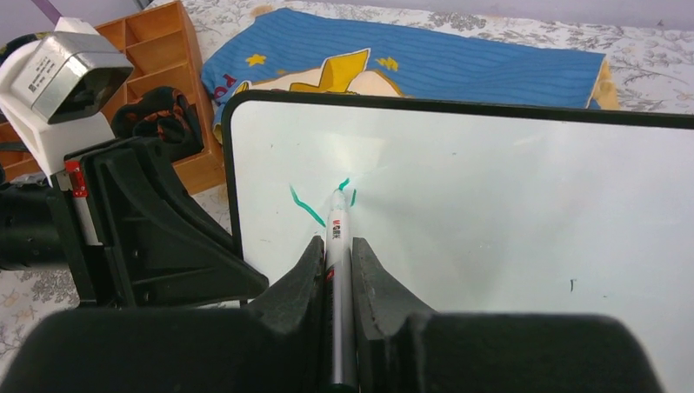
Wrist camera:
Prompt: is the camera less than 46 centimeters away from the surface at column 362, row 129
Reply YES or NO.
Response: YES

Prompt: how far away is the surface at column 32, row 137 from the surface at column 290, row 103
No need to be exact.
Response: 13 centimeters

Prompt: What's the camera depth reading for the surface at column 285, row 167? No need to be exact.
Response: 21 centimeters

